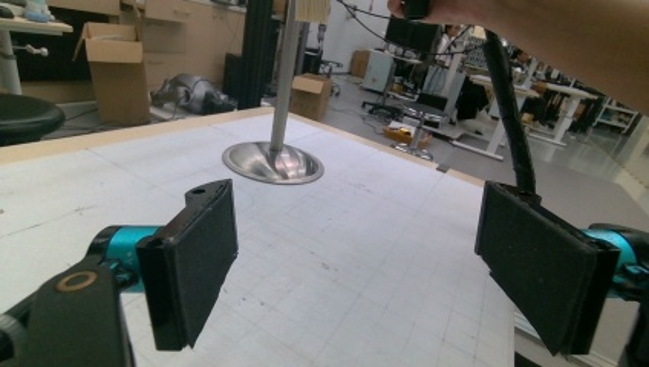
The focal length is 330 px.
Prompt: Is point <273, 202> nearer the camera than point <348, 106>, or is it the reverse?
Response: point <273, 202>

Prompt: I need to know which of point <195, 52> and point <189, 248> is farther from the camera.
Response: point <195, 52>

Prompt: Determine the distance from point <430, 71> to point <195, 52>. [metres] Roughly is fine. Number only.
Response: 2.4

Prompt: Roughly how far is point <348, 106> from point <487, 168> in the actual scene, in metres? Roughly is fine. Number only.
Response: 1.6

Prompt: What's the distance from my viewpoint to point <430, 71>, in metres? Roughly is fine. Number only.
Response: 3.6

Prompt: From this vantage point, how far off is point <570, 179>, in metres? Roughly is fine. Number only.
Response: 3.2

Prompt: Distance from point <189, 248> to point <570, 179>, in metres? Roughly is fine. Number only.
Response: 3.9

